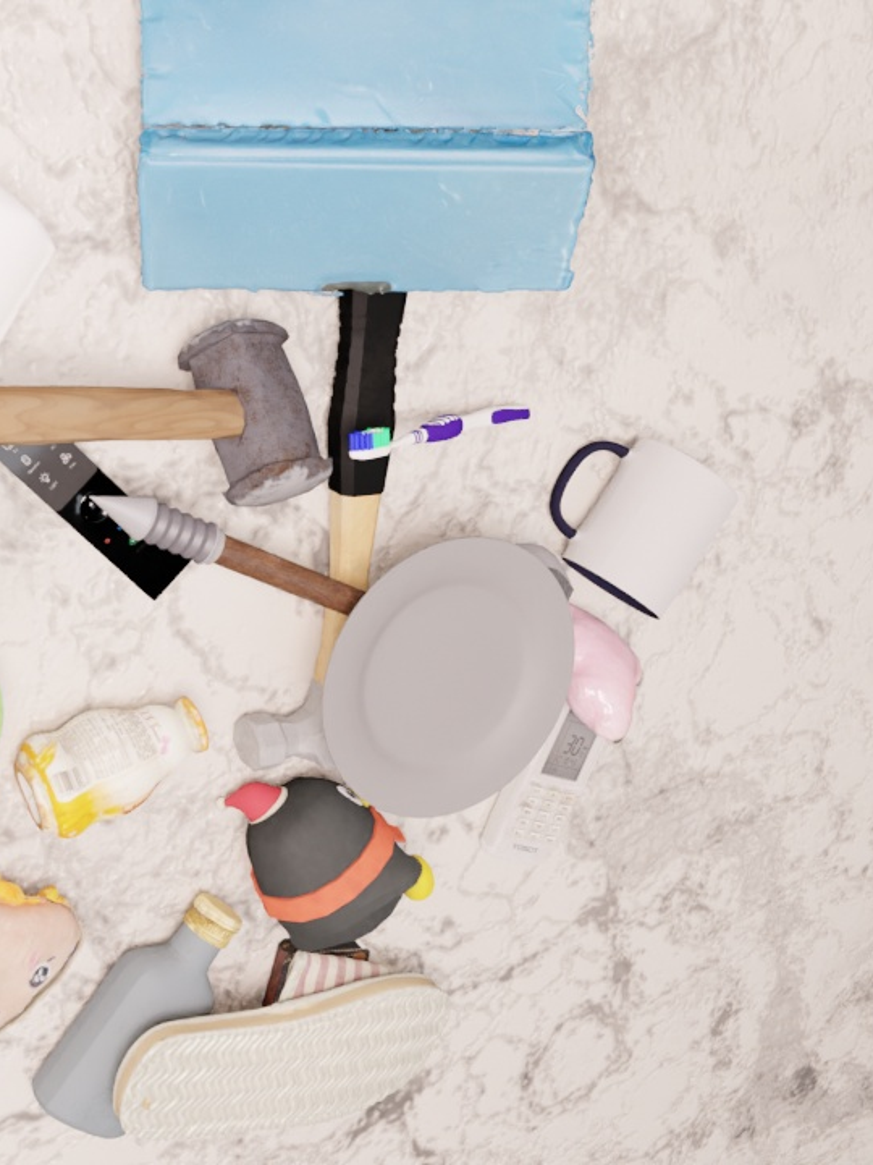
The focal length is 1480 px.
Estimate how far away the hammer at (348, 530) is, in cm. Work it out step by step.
Opposite edges: (375, 293), (278, 766)
Real size across the line of sight ~ 29.3 cm
Size in pixels = sqrt((375 - 278)**2 + (766 - 293)**2) = 483 px
Depth = focal length * real size / size in pixels = 1480 * 29.3 / 483 = 89.8 cm
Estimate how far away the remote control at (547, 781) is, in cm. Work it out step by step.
Opposite edges: (592, 729), (493, 852)
Real size across the line of sight ~ 11.3 cm
Size in pixels = sqrt((592 - 493)**2 + (852 - 729)**2) = 158 px
Depth = focal length * real size / size in pixels = 1480 * 11.3 / 158 = 105.8 cm
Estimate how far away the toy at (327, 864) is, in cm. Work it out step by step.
Opposite edges: (246, 783), (354, 944)
Real size across the line of sight ~ 12.3 cm
Size in pixels = sqrt((354 - 246)**2 + (944 - 783)**2) = 194 px
Depth = focal length * real size / size in pixels = 1480 * 12.3 / 194 = 93.8 cm
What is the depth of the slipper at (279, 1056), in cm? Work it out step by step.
Opposite edges: (123, 1056), (446, 1022)
Real size across the line of sight ~ 21.4 cm
Size in pixels = sqrt((446 - 123)**2 + (1056 - 1022)**2) = 325 px
Depth = focal length * real size / size in pixels = 1480 * 21.4 / 325 = 97.5 cm
